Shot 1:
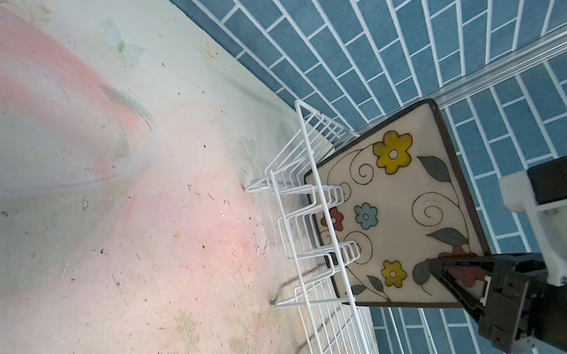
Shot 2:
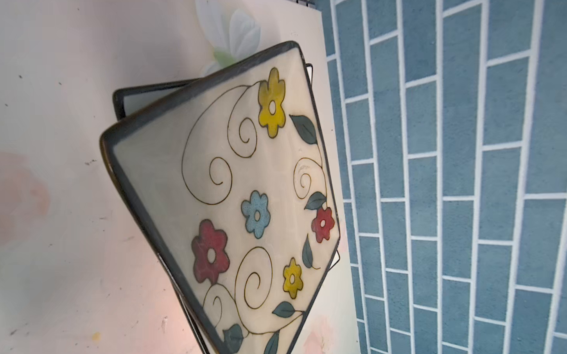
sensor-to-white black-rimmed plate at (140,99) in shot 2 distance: 5 inches
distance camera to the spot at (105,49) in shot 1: 10 inches
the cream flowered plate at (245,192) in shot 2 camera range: 7 inches
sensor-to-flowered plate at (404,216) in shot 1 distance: 14 inches
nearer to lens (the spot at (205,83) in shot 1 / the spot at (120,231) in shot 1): The spot at (120,231) in shot 1
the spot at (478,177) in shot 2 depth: 16 inches
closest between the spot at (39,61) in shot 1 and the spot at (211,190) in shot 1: The spot at (39,61) in shot 1
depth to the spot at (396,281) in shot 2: 19 inches
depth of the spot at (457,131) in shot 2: 16 inches
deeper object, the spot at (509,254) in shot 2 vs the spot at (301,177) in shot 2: The spot at (509,254) in shot 2
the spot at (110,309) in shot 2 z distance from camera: 5 inches
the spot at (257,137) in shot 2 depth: 8 inches
